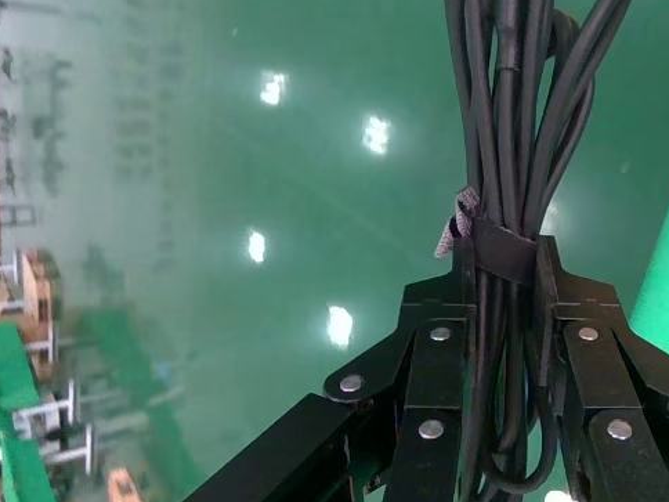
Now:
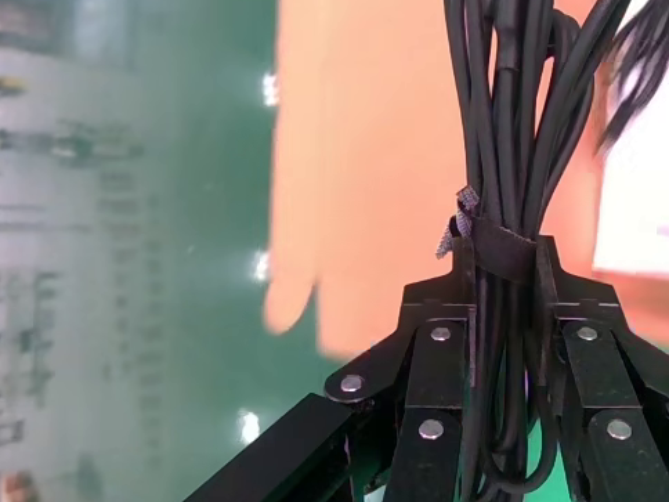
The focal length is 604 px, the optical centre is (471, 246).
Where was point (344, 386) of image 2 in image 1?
on the gripper
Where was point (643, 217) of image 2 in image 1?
out of view
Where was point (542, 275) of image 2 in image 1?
on the gripper
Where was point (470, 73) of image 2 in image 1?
moved
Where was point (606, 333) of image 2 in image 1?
on the gripper
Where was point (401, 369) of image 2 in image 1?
on the gripper
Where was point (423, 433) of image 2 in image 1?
on the gripper
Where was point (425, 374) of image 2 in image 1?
on the gripper
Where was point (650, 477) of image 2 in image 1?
on the gripper
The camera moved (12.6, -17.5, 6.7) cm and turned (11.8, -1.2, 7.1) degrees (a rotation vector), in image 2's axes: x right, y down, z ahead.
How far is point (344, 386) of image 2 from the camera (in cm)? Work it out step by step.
In image 1: it moves with the camera, so can't triangulate
Estimated depth ≈ 10.8 cm
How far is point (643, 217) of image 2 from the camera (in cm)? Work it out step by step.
In image 1: out of view, so can't triangulate
Estimated depth ≈ 29.9 cm
